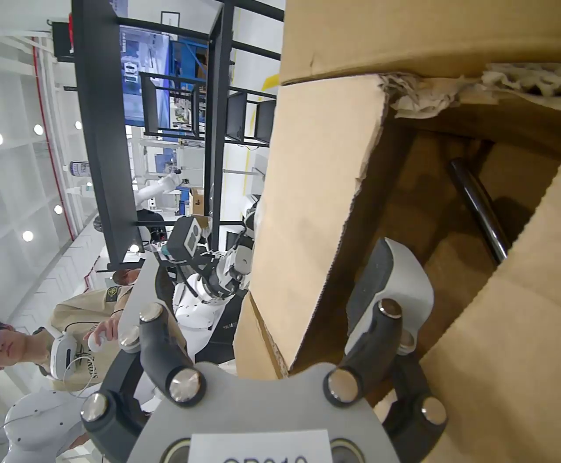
Find the depth of the spot at <399, 418>.
Options: 6.3 cm | 11.2 cm
6.3 cm
Compute the depth of the spot at <399, 305> in camera coordinates.
Options: 3.6 cm | 15.0 cm | 7.3 cm
7.3 cm
For the log: distance between the spot at <401, 416> and the spot at <380, 344>?
Options: 4.2 cm | 2.4 cm
2.4 cm
